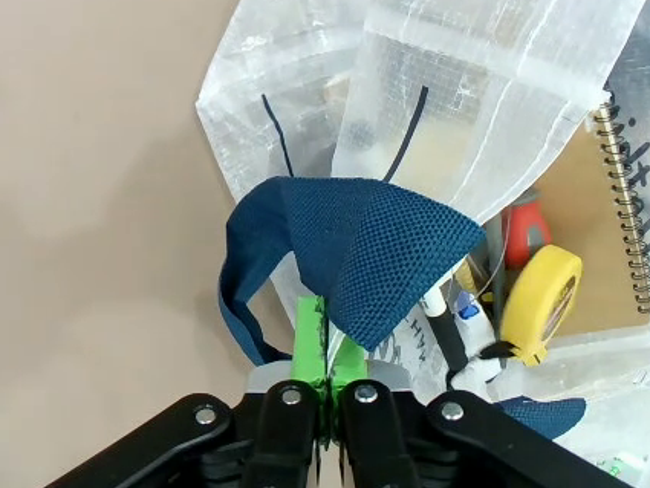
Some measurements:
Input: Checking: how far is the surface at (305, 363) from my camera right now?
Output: 125 millimetres
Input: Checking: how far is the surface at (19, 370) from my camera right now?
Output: 255 millimetres
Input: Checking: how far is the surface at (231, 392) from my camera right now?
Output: 313 millimetres
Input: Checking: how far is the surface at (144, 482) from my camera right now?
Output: 91 millimetres
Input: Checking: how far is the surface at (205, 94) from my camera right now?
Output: 275 millimetres
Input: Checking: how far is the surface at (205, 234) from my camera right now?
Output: 289 millimetres
